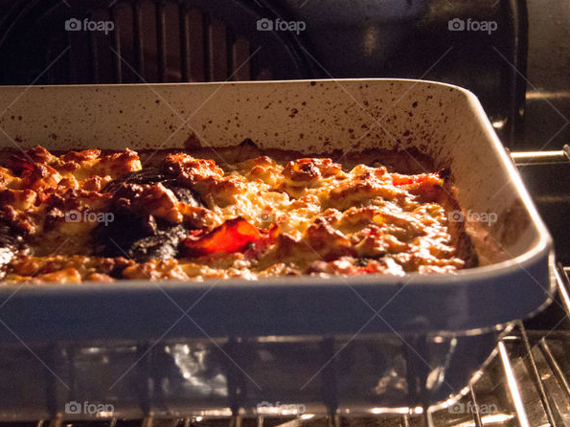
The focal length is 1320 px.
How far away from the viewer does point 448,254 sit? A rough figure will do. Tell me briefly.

Close to 69 cm.

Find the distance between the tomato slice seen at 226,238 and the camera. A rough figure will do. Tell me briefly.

About 69 cm.

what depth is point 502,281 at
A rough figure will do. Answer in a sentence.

I'd estimate 55 cm.

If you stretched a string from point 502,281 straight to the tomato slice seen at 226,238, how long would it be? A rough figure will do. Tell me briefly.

18 cm

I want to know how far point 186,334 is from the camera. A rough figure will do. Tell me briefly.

Roughly 56 cm.

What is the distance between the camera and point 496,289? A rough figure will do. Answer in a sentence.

The depth is 55 cm.

